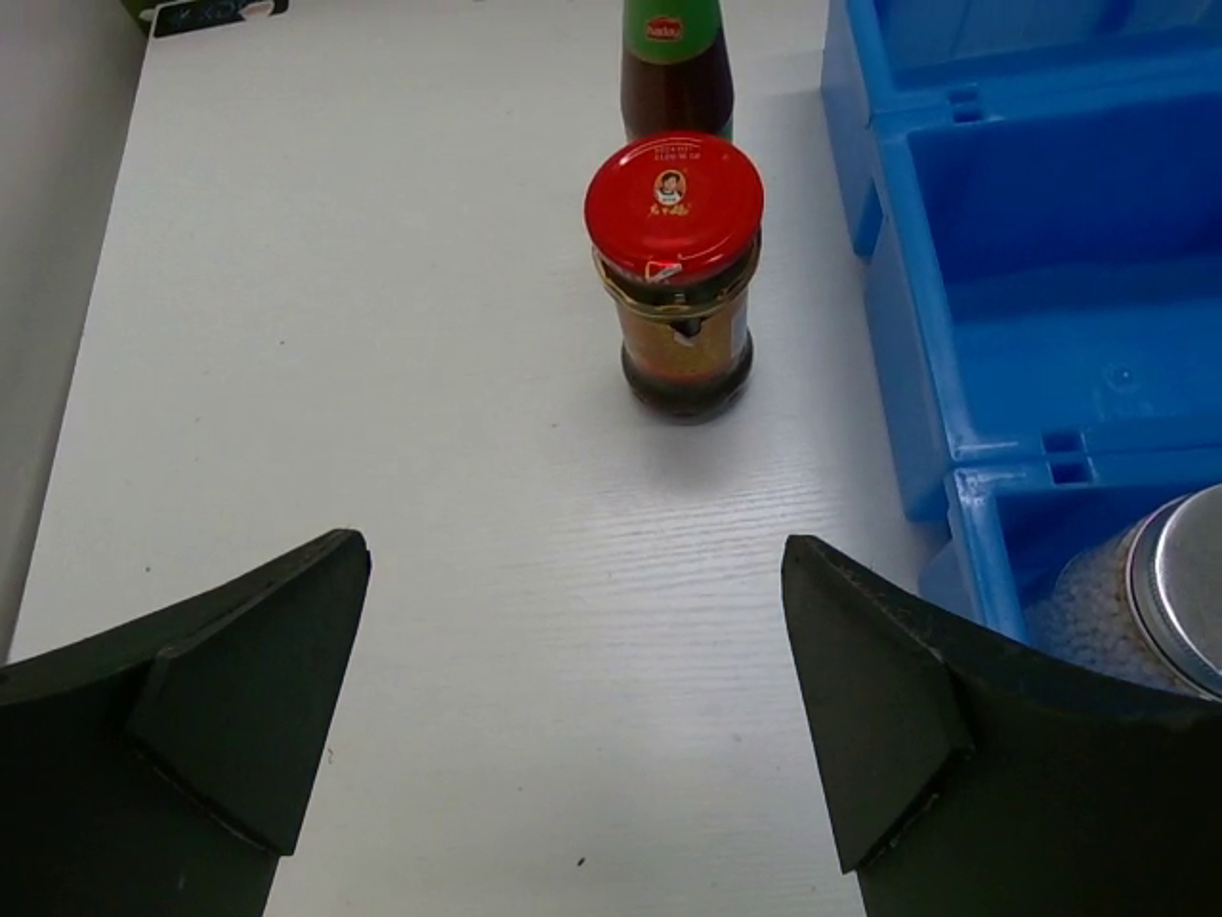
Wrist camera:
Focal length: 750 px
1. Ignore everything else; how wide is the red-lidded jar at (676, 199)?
5.8 cm
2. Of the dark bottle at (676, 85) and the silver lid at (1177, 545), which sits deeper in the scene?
the dark bottle
